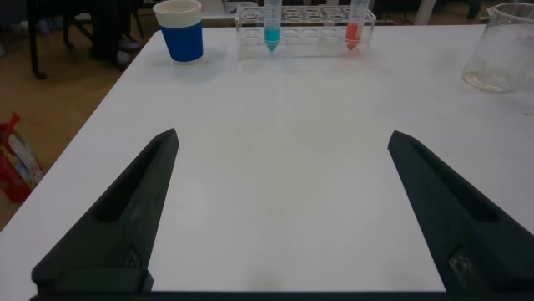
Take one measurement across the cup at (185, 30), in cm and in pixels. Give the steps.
Actual size ≈ 6.3 cm
Opposite edges: (162, 31), (201, 30)
Apparent size = √((201 - 162)² + (31 - 30)²) = 39 px
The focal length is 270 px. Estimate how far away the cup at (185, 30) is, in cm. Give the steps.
Depth = focal length × actual size / apparent size = 270 × 6.3 / 39 = 43.6 cm
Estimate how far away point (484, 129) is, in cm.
34.8
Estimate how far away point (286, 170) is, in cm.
29.8
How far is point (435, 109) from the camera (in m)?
0.380
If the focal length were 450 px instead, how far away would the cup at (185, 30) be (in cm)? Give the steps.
Depth = focal length × actual size / apparent size = 450 × 6.3 / 39 = 72.7 cm
